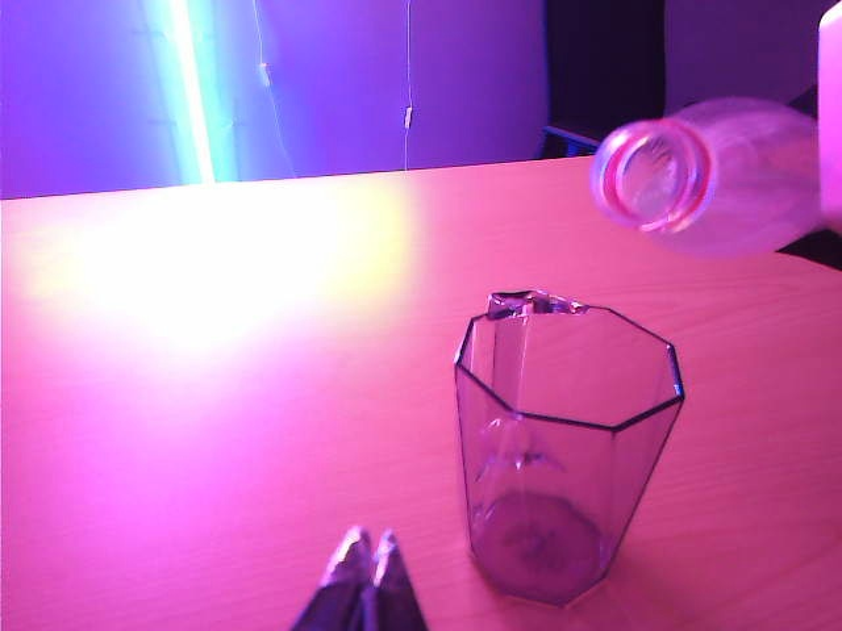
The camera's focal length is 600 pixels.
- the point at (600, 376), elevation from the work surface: 7.3 cm
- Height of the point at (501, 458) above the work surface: 8.0 cm
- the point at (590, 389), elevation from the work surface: 6.3 cm
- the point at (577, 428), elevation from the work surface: 10.2 cm
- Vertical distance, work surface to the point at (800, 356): 0.0 cm
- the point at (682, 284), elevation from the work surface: 0.0 cm
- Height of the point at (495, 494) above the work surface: 6.0 cm
